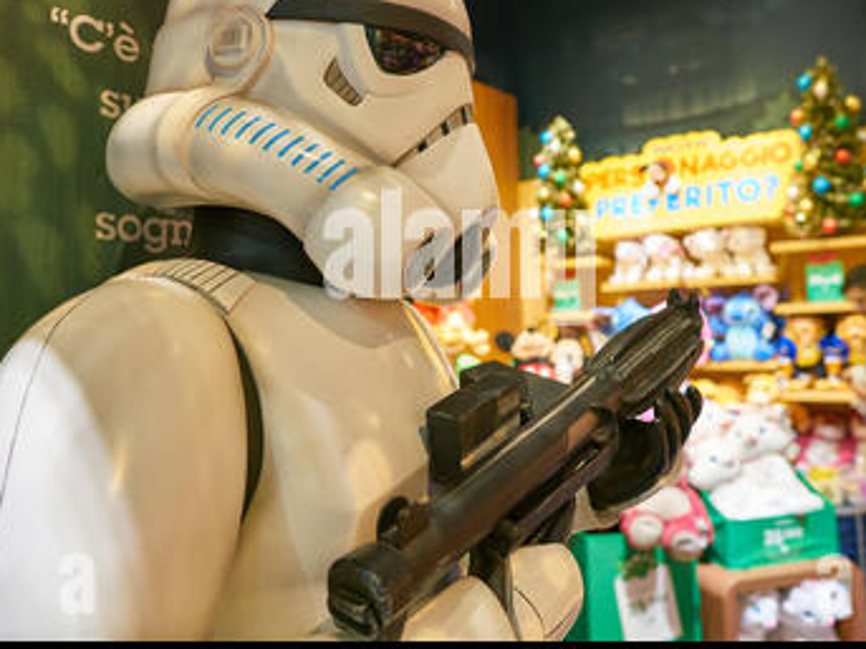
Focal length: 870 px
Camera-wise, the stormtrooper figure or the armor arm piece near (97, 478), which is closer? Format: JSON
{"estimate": "armor arm piece"}
